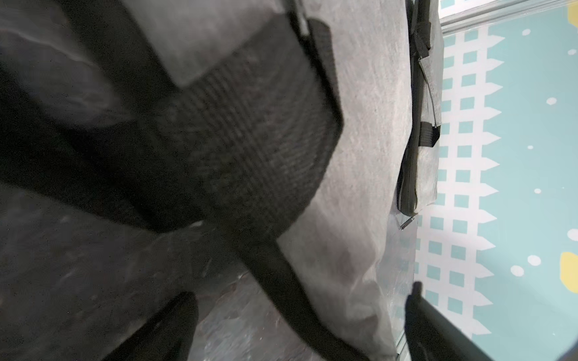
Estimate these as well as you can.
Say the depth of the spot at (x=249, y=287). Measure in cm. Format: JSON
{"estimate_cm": 12.3}
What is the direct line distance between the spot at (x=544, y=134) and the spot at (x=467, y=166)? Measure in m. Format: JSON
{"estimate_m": 0.151}
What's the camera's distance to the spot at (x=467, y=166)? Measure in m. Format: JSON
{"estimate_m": 0.553}
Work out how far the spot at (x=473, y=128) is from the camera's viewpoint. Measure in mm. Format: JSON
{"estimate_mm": 556}
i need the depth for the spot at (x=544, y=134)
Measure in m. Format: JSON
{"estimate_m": 0.473}
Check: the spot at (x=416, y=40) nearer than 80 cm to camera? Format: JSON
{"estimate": true}
